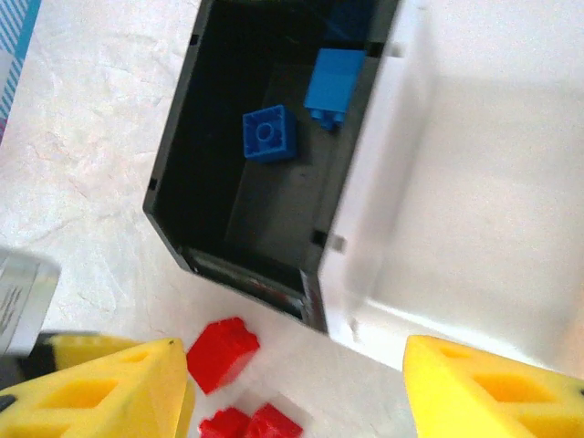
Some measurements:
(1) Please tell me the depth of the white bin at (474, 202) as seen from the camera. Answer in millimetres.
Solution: about 206 millimetres
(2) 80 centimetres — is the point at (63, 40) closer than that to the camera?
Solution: yes
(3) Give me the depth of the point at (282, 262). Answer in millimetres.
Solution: about 257 millimetres
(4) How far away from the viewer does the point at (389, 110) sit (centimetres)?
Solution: about 15.5 centimetres
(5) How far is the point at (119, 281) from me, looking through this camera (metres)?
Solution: about 0.334 metres
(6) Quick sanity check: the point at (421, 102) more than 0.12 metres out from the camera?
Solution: yes
